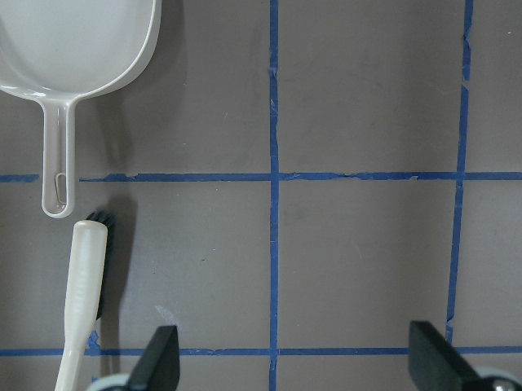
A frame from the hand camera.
(1) Would you say the handle at (x=59, y=113) is wider than 0.76 in? Write 1 for yes and 0 for no.
Solution: 1
(2) Along whichever side is longest, how long is the handle at (x=59, y=113)? Use a full sentence.
Solution: In the real world, the longest dimension of the handle at (x=59, y=113) is about 4.9 in.
